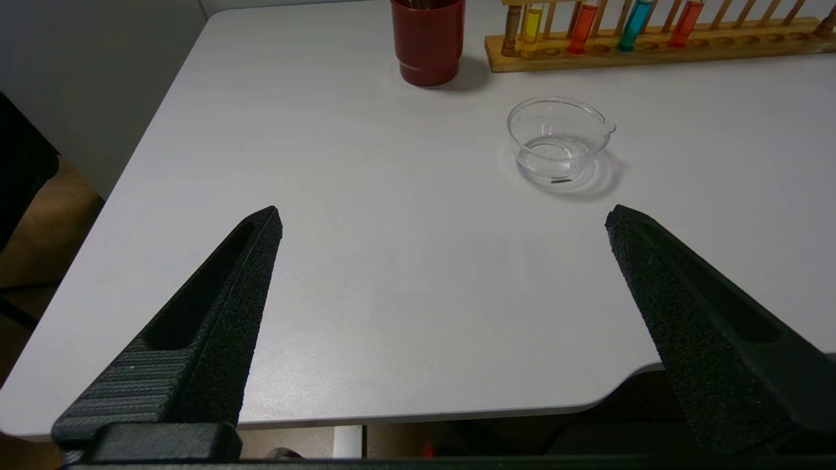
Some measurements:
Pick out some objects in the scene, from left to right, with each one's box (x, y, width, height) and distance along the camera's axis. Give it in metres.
- dark red cup: [390, 0, 75, 86]; 0.442 m
- wooden test tube rack: [485, 0, 351, 72]; 0.491 m
- clear glass bowl: [507, 97, 109, 88]; 0.411 m
- test tube: [520, 4, 25, 53]; 0.492 m

